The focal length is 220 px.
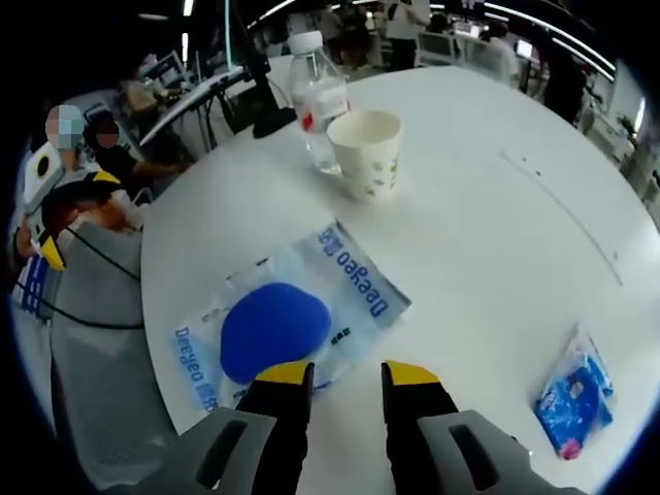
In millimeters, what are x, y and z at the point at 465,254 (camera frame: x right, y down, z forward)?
(117, -3, 182)

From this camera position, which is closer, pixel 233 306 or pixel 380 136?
pixel 380 136

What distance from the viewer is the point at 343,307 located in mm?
170

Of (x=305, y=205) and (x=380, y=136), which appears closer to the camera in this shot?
(x=380, y=136)

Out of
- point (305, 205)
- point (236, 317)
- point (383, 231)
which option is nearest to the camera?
point (236, 317)

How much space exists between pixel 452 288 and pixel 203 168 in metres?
0.472

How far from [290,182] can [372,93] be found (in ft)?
1.091

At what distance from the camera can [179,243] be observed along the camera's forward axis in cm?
26.0

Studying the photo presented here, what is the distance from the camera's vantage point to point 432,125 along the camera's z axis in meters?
0.294

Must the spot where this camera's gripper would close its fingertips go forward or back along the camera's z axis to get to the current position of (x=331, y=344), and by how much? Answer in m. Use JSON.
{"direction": "forward", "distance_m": 0.032}

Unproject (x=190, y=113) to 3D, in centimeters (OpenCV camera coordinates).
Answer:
(-114.9, -109.6, 109.1)

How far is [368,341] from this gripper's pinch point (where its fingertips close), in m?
0.038

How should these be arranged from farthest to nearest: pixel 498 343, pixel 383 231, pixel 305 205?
1. pixel 305 205
2. pixel 383 231
3. pixel 498 343

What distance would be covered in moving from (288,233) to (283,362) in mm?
131

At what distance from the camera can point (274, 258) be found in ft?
0.671

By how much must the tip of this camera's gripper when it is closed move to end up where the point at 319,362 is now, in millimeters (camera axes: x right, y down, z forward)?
(-28, 26, 28)

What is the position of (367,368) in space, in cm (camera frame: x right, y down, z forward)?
(2.0, 8.5, 15.2)

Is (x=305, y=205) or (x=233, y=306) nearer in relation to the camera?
(x=233, y=306)

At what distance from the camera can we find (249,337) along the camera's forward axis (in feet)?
0.550

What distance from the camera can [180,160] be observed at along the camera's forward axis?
4.026ft

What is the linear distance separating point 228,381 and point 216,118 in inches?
70.29

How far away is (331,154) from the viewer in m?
0.236

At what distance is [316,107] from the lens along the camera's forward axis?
178 millimetres

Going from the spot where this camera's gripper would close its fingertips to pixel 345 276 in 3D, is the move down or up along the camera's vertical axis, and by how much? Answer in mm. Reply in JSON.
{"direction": "up", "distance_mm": 40}

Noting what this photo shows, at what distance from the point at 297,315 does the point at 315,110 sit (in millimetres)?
193

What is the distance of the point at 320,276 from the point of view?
18.6cm

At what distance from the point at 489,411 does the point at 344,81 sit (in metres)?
0.329
